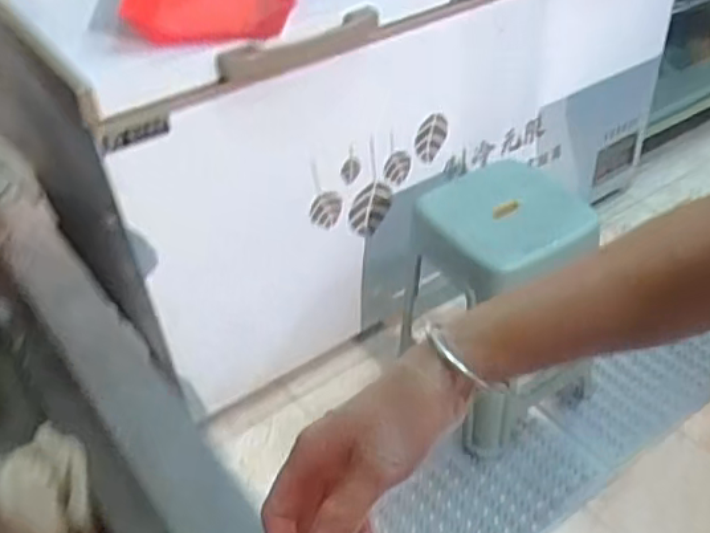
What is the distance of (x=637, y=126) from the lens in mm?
2037

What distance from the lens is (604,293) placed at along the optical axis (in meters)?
0.393

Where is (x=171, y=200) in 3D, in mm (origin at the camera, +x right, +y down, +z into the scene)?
(-292, -105, 1259)

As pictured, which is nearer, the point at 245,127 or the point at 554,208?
the point at 245,127

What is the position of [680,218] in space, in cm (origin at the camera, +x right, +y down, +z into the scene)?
(17.9, -2.7, 40.3)

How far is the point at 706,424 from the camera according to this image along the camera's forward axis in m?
1.521

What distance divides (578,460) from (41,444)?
1180mm

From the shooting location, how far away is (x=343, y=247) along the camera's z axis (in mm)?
1518

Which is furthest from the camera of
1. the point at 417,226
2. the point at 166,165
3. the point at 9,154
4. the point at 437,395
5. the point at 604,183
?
the point at 604,183

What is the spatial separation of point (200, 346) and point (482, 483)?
2.018 ft

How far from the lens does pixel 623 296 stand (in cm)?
39.2

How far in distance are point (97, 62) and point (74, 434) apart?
70.0 centimetres

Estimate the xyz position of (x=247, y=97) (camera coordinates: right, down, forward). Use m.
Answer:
(-0.166, -0.264, 1.217)

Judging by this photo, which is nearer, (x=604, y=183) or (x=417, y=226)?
(x=417, y=226)

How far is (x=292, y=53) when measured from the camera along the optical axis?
1256mm

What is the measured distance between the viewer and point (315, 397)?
1.669 meters

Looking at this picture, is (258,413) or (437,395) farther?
(258,413)

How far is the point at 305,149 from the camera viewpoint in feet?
4.396

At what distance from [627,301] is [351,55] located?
3.467 feet

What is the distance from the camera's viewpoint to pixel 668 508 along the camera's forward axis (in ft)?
4.600

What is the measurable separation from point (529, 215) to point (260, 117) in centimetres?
50.9

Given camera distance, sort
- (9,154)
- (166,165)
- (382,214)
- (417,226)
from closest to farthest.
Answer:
1. (9,154)
2. (166,165)
3. (417,226)
4. (382,214)

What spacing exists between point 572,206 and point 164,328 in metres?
0.788
